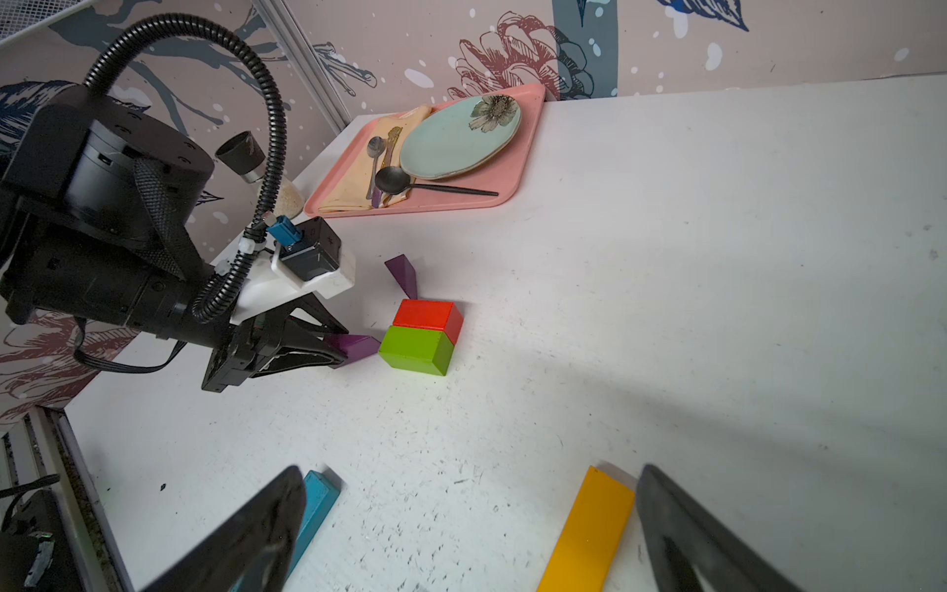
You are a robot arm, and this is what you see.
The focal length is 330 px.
What depth would a depth sensor at the camera report for the yellow bar near 588,528?
19.9 cm.
What planar move lines the claw up with the yellow bar near 588,528, no forward motion?
Right 7.0 cm / down 11.9 cm.
